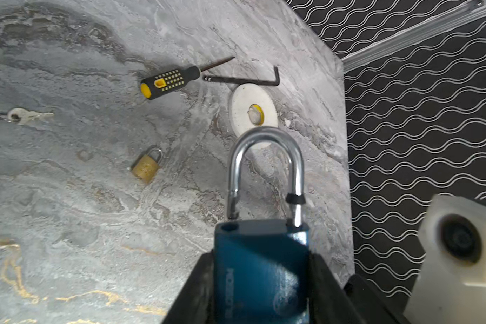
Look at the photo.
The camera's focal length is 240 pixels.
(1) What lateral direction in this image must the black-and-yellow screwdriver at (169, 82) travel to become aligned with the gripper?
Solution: Right
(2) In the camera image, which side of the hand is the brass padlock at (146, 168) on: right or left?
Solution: Left
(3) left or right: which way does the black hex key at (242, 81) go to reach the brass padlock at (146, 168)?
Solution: Left
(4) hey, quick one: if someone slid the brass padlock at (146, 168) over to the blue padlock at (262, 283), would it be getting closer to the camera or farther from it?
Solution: Closer
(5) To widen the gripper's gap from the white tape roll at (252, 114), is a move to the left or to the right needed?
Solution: Right
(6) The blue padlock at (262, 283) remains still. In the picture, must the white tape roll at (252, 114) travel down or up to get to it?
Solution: Down
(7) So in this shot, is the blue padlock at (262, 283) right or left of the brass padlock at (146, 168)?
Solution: Right
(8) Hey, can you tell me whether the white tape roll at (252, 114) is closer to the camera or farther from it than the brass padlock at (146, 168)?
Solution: Farther
